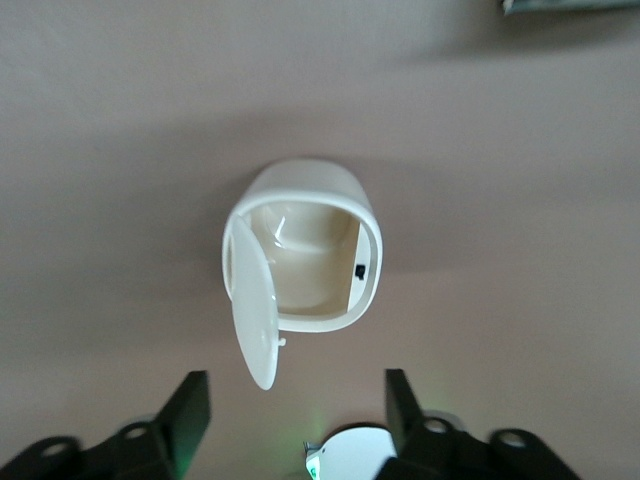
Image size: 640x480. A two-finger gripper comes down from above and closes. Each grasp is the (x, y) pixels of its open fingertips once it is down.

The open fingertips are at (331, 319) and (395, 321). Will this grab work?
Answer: No

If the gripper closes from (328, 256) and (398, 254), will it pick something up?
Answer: Yes

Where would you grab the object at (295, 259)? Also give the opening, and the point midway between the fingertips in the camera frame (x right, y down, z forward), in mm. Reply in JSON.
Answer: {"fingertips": [[206, 298], [309, 341]], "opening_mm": 84, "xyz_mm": [-49, 60, 288]}

